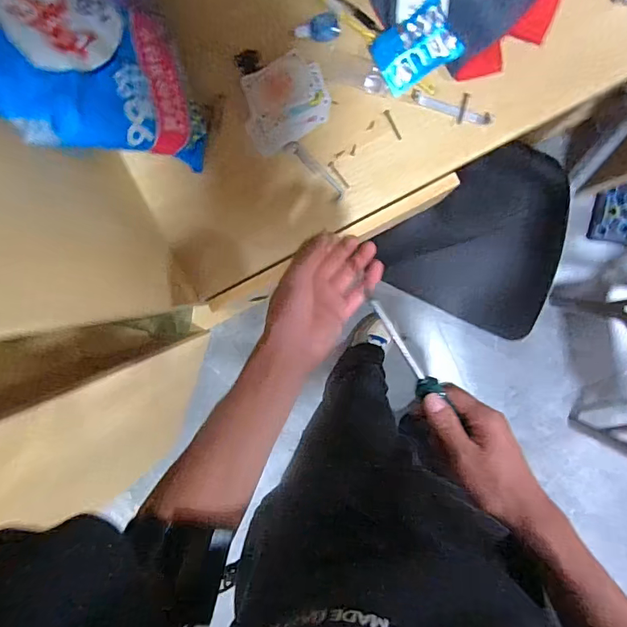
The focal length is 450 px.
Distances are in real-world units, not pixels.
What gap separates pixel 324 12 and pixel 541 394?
1140 mm

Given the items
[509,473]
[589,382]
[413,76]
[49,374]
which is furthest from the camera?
[589,382]

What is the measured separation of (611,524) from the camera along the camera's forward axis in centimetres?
123.0

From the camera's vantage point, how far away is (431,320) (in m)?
1.294

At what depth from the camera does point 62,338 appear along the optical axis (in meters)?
1.144

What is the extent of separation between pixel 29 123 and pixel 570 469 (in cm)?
146.6

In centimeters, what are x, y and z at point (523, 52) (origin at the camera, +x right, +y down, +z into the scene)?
(25.9, -31.8, 55.8)

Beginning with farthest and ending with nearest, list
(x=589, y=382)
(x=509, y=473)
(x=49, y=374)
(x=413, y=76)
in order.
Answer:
(x=589, y=382), (x=49, y=374), (x=413, y=76), (x=509, y=473)

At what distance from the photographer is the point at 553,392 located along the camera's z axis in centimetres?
127.2

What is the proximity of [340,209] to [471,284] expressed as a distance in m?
0.912

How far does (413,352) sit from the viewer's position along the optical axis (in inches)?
51.26

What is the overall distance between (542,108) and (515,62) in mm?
67

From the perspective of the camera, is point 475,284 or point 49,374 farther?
point 475,284

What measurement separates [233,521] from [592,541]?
1.340 meters

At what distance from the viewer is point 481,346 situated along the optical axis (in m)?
1.295

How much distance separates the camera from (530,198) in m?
1.233

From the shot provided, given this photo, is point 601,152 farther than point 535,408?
No

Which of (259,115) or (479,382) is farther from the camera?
(479,382)

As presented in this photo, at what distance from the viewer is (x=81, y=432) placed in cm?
75.8

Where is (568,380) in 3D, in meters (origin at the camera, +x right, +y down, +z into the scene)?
(0.739, 0.196, 1.256)

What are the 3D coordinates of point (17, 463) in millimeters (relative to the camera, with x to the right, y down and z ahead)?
(-443, 228, 673)

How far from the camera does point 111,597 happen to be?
28.9 cm

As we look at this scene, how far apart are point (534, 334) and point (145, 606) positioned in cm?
123.9
